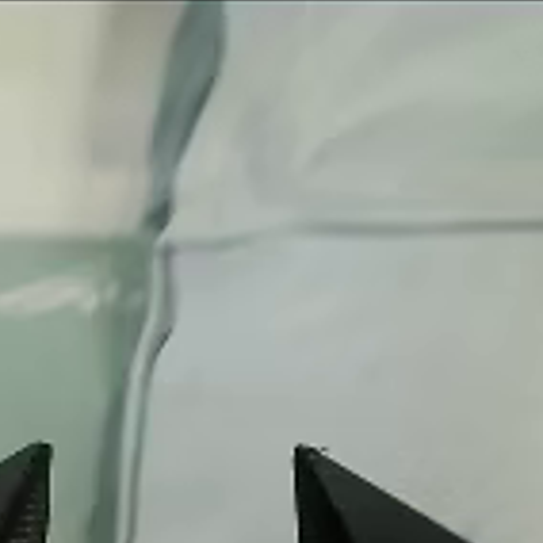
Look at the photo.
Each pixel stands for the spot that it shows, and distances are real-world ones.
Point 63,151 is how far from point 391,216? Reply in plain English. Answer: Going straight from point 391,216 to point 63,151 covers 10 cm.
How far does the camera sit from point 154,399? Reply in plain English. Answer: The depth of point 154,399 is 28 cm.
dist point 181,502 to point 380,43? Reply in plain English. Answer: As the crow flies, point 181,502 to point 380,43 is 16 cm.
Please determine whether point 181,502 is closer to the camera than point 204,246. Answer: No.
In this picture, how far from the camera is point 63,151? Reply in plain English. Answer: The range from the camera to point 63,151 is 22 cm.
